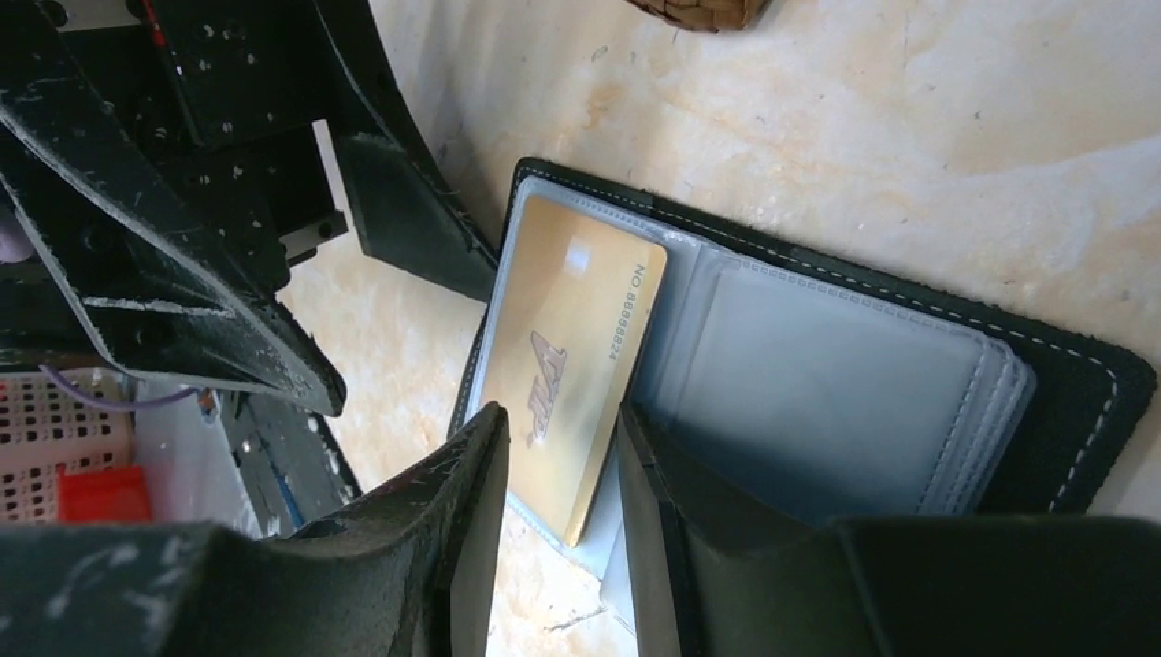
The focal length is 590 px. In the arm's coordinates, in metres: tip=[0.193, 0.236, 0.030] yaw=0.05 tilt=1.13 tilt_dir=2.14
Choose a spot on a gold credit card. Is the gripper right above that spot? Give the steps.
Gold credit card: pixel (586, 270)
Spot straight below the gripper: (586, 412)
Offset right in the image ≈ 0.002 m
Offset up in the image ≈ 0.037 m
Image right, in the arm's axes = (cos(yaw), sin(yaw)) = (cos(0.05), sin(0.05)) = (0.999, 0.050)
Image up, in the arm's axes = (-sin(yaw), cos(yaw)) = (-0.050, 0.999)
Move = offset right * image right + offset up * image up = 0.002 * (0.999, 0.050) + 0.037 * (-0.050, 0.999) = (0.000, 0.037) m
Target = tip + move = (0.193, 0.236) + (0.000, 0.037) = (0.193, 0.273) m
Length of the move = sqrt(0.000^2 + 0.037^2) = 0.037 m
Lined up (within 0.02 m)? 0.037 >= 0.02, so no
